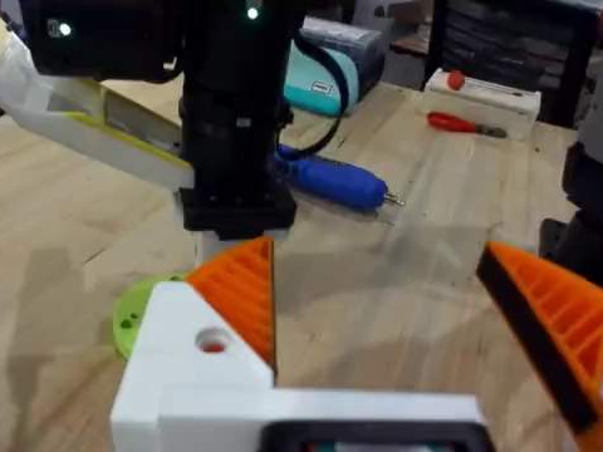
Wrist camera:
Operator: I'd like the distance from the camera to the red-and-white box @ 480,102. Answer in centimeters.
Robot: 78.3 centimeters
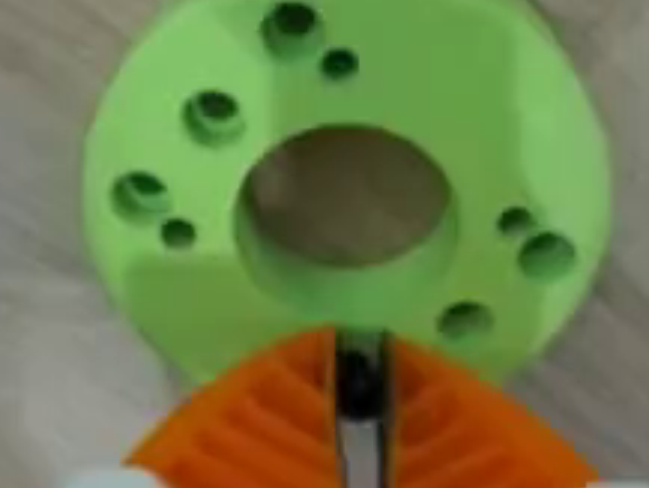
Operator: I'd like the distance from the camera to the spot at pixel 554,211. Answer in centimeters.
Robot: 18.1 centimeters
